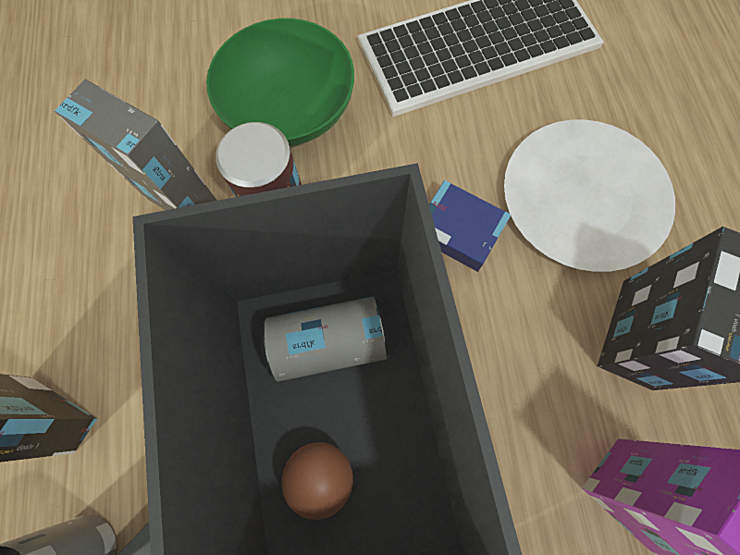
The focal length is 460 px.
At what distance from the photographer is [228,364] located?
44.0 cm

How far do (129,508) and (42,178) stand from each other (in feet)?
1.339

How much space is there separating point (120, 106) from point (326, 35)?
0.278 metres

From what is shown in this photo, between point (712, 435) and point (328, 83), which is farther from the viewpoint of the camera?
point (328, 83)

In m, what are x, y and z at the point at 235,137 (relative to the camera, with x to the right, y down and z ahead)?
(-0.135, -0.140, 0.456)

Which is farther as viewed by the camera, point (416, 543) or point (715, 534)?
point (416, 543)

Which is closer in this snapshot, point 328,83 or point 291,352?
point 291,352

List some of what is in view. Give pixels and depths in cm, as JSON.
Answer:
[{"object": "box", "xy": [680, 318], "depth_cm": 37.5}, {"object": "ball", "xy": [316, 481], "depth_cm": 40.0}, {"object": "can", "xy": [256, 159], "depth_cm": 44.9}, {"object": "bowl", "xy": [282, 78], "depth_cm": 60.4}]

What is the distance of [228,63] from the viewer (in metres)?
0.571

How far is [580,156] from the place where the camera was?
565mm

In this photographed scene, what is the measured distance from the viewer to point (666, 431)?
474 millimetres

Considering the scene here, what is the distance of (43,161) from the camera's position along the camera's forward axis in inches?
22.73

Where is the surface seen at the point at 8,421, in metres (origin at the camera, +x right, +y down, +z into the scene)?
(-0.292, 0.116, 0.368)

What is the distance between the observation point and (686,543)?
1.095ft

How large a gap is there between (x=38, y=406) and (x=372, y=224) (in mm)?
356

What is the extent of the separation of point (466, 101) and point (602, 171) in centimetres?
19.1

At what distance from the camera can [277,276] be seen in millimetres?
465

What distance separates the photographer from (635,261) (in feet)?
1.679
